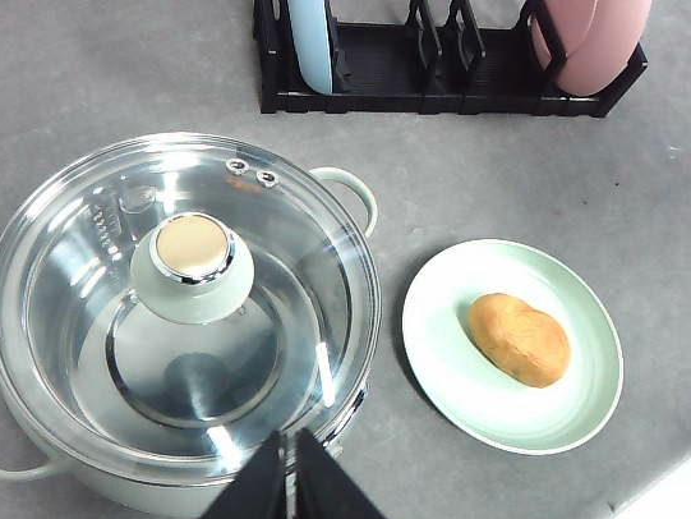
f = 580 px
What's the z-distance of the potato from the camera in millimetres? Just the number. 500
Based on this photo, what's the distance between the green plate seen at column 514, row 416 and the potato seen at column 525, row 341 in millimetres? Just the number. 70
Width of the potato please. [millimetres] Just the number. 58
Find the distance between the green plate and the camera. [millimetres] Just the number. 518
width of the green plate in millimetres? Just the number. 206
